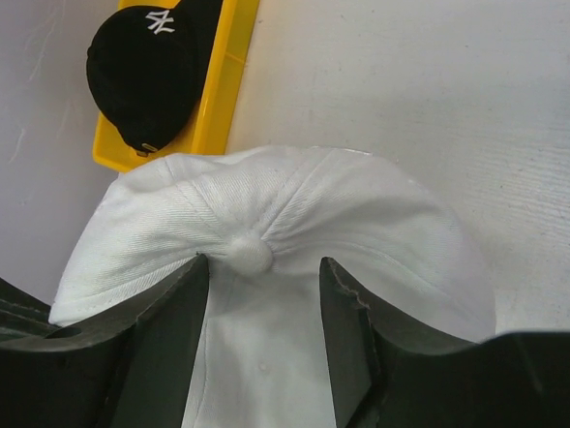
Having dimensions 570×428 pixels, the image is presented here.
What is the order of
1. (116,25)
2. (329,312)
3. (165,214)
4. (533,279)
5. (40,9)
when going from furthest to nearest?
1. (40,9)
2. (116,25)
3. (533,279)
4. (165,214)
5. (329,312)

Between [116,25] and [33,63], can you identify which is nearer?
[116,25]

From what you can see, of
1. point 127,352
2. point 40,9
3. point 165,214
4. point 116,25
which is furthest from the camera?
point 40,9

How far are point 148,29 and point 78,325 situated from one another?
52.4 centimetres

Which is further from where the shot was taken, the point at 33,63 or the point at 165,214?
the point at 33,63

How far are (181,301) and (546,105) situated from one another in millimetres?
348

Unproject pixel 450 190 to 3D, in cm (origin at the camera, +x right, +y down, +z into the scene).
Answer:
(15.7, -2.2, 36.1)

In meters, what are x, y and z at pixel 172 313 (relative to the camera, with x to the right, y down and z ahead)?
(-0.029, 0.026, 0.098)

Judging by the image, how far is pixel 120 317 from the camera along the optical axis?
0.279ft

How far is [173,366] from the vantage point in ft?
0.324

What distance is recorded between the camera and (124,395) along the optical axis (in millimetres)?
68

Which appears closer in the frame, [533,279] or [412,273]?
[412,273]

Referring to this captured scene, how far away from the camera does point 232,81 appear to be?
1.641 feet

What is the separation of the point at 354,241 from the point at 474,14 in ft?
1.020

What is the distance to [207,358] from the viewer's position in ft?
0.560

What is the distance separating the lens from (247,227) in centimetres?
15.3

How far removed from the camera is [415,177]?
1.245 ft

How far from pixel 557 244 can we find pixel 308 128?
0.274 m

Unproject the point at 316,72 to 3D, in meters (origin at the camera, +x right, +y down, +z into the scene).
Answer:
(0.038, -0.167, 0.451)

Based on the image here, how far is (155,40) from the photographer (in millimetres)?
506

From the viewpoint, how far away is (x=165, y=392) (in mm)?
92

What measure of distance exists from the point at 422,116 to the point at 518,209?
124 millimetres

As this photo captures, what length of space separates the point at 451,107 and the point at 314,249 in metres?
0.273
